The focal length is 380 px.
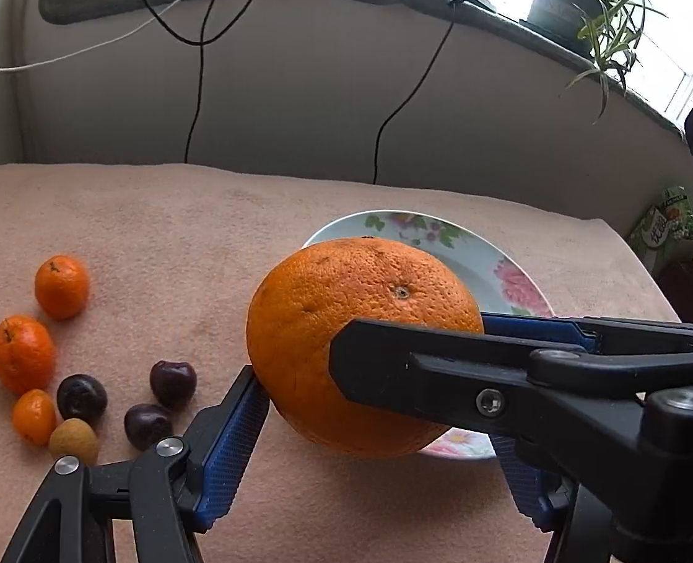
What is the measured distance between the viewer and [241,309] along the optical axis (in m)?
0.220

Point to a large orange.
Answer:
[344,317]

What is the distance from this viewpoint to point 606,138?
20.18 inches

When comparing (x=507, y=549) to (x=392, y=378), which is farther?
(x=507, y=549)

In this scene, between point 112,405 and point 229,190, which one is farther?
point 229,190

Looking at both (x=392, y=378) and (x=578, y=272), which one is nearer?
(x=392, y=378)

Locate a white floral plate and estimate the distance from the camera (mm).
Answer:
(431, 230), 274 mm

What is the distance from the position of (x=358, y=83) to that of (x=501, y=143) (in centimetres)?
23.3

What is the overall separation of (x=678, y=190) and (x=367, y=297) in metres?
0.932

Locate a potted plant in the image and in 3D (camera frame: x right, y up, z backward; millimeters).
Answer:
(585,2), at (325, 390, -343)

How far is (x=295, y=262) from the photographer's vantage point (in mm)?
105

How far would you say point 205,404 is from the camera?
6.96 inches

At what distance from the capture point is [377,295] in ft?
0.315

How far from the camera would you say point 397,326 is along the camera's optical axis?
7.5 centimetres

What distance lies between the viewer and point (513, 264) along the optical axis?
26.3cm

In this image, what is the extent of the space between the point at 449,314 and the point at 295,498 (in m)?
0.118

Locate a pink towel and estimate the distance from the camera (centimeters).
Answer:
[318,540], 14.1 centimeters

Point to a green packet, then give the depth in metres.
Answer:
(669, 225), 0.607 metres

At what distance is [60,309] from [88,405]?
66 millimetres

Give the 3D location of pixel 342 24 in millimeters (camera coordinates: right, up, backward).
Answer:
(-9, 277, -344)

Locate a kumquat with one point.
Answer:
(33, 416)

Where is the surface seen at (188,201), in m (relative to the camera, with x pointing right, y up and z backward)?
(-0.122, 0.060, -0.271)

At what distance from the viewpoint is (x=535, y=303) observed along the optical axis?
9.65 inches
